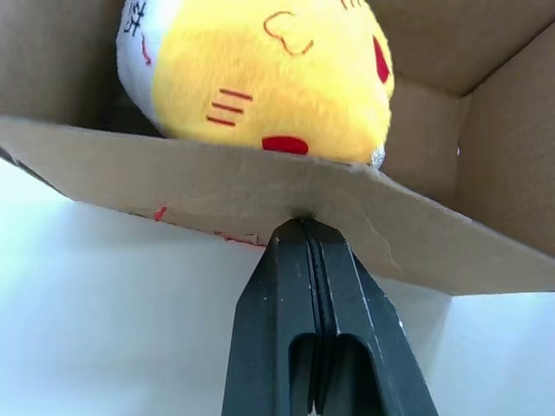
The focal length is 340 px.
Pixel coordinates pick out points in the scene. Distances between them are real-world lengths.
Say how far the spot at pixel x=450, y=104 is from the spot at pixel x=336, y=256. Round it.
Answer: 7 in
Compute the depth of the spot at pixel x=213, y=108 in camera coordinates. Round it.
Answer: 4 in
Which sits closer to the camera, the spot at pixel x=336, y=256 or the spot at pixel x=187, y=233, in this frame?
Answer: The spot at pixel x=336, y=256
